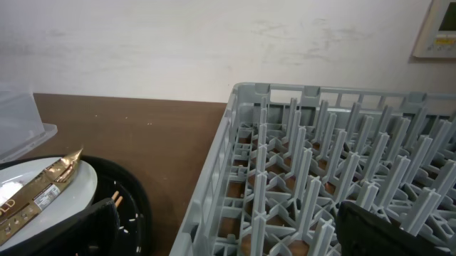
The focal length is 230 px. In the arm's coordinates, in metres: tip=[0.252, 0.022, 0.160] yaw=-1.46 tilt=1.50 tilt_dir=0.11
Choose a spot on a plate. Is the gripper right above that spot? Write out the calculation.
Plate: at (73, 200)
Going straight down, the gripper lands: below the picture
Gap right in the picture ≈ -0.214 m
Gap up in the picture ≈ 0.162 m
Picture right, in the arm's axes = (cos(yaw), sin(yaw)) = (cos(-1.46), sin(-1.46)) = (0.111, -0.994)
Picture up, in the arm's axes = (-sin(yaw), cos(yaw)) = (0.994, 0.111)
Move = gap right · picture right + gap up · picture up = -0.214 · (0.111, -0.994) + 0.162 · (0.994, 0.111) = (0.137, 0.231) m
New position = tip + move = (0.252, 0.022) + (0.137, 0.231) = (0.389, 0.253) m
Distance to move = √(0.137² + 0.231²) = 0.269 m
Lined up (within 0.02 m)? 0.269 ≥ 0.02, so no
